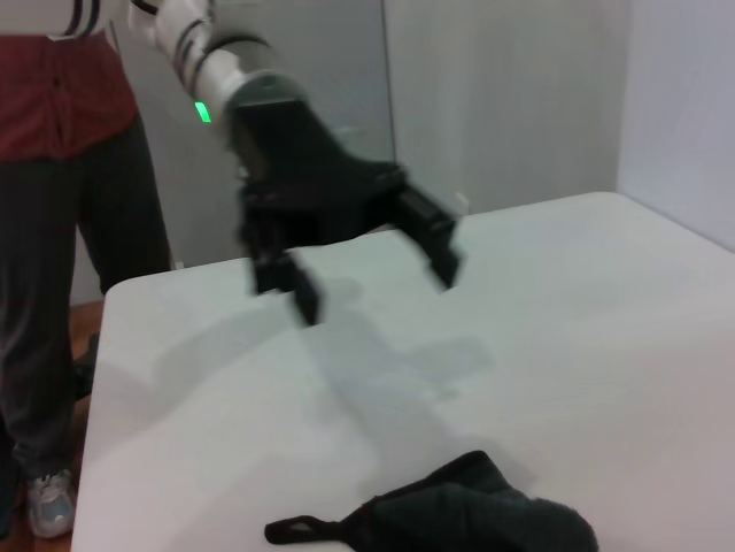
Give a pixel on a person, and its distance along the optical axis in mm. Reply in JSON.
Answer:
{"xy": [69, 229], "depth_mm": 1236}

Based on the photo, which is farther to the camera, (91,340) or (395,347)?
(91,340)

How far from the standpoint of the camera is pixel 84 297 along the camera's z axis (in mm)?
2071

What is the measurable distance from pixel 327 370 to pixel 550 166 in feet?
3.066

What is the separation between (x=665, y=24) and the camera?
2.259 feet

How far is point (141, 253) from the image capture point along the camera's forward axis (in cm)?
140.6

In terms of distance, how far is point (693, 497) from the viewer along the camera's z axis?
40.5cm

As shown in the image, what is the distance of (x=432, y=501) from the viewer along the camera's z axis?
0.368 meters

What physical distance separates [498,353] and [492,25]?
108.8cm

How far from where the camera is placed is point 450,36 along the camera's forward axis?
162.0cm

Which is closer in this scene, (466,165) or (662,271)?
(662,271)

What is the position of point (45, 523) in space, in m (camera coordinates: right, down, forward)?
(-0.630, 0.468, 1.342)

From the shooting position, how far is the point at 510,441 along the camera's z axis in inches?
18.00

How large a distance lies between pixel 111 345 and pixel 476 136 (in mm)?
1171

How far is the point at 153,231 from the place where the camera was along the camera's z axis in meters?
1.411

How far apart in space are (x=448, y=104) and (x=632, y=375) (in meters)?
1.289

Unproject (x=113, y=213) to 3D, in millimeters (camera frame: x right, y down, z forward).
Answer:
(-498, -125, 1335)

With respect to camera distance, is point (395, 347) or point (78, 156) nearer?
point (395, 347)
